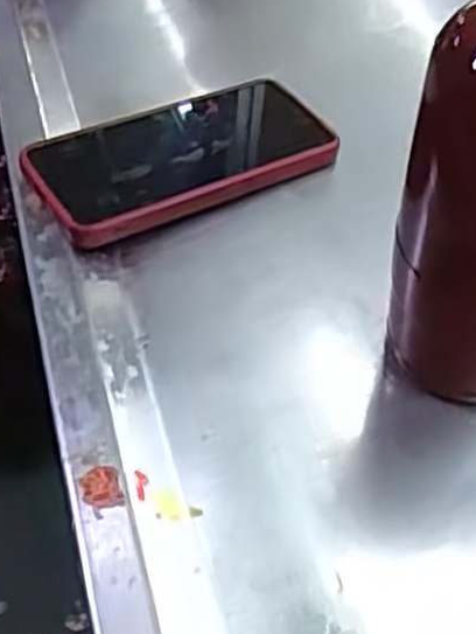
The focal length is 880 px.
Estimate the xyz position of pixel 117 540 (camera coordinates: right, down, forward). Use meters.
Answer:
(-0.047, 0.087, 0.348)

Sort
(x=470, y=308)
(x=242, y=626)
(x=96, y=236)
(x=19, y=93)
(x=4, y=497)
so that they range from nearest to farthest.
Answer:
(x=242, y=626) → (x=470, y=308) → (x=96, y=236) → (x=19, y=93) → (x=4, y=497)

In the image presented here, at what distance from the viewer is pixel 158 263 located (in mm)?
461

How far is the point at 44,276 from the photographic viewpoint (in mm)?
444

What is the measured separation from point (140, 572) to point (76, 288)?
155 millimetres

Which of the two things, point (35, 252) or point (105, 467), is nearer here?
point (105, 467)

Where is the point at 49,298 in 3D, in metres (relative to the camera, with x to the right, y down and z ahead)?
(-0.091, -0.009, 0.436)

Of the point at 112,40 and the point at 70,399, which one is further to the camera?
the point at 112,40

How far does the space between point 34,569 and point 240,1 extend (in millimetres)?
709

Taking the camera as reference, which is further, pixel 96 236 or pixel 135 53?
pixel 135 53

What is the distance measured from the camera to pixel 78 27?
0.906 metres

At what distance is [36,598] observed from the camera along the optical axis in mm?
1060

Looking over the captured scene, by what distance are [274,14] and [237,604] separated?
0.831 metres

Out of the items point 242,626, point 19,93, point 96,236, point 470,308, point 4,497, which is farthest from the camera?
point 4,497

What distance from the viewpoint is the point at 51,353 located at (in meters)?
0.415

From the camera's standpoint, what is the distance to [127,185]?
47.9 centimetres

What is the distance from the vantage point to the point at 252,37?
103.4cm

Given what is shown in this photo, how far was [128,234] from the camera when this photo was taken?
463mm

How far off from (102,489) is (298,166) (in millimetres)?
225

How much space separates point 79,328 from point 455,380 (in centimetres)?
17.7

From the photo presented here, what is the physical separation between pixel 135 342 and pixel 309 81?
743mm

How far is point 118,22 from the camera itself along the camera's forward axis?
0.927m

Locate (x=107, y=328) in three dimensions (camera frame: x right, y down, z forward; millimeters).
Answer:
(-61, 6, 423)
